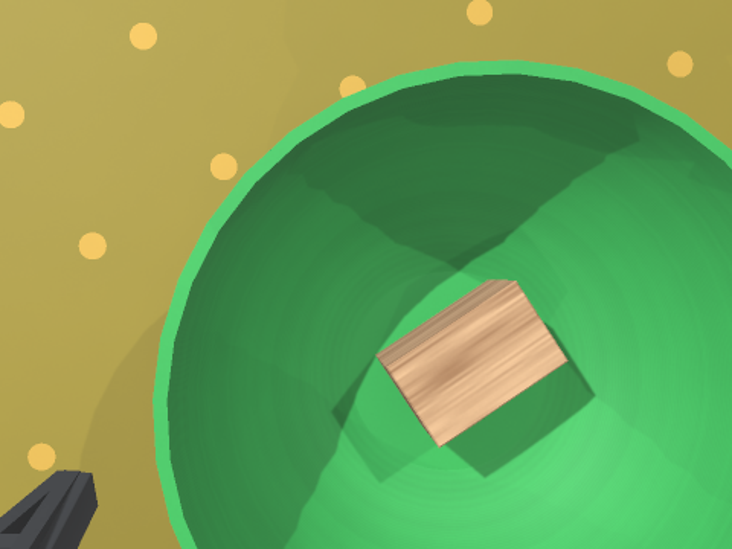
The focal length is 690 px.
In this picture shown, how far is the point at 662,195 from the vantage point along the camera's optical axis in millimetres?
176

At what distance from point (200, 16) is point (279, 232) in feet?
0.256

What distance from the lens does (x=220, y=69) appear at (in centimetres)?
20.5

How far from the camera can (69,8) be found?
20.1cm

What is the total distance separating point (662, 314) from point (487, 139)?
7.0cm

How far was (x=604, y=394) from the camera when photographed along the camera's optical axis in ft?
0.676

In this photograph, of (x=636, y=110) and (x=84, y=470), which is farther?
(x=84, y=470)

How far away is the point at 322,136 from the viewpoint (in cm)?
15.2

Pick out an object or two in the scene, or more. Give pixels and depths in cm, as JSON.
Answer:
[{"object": "block", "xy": [471, 359], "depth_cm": 18.0}, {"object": "bowl", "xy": [449, 214], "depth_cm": 20.1}]

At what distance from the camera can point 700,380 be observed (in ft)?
0.617

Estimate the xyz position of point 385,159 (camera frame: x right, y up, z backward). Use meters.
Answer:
(0.005, 0.030, -0.179)

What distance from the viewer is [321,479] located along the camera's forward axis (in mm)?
196

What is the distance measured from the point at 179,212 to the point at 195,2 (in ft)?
0.208

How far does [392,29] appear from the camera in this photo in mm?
210

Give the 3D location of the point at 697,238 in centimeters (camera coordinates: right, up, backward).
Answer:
(8.3, 0.9, -17.7)

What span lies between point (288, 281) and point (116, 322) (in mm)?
57
